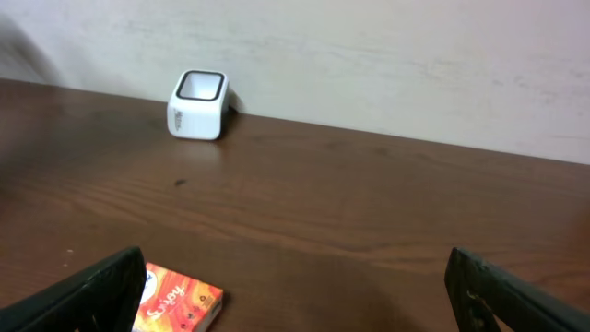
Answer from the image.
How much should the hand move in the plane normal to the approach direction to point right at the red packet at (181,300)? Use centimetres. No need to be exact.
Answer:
Left: 8 centimetres, down: 11 centimetres.
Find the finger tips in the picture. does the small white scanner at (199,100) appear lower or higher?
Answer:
Higher.
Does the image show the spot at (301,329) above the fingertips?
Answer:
No.
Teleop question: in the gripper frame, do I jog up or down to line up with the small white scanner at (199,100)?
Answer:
Down.
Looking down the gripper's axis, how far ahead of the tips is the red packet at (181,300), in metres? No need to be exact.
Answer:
About 0.09 metres.
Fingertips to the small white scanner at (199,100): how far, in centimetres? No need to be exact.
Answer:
About 44 centimetres.
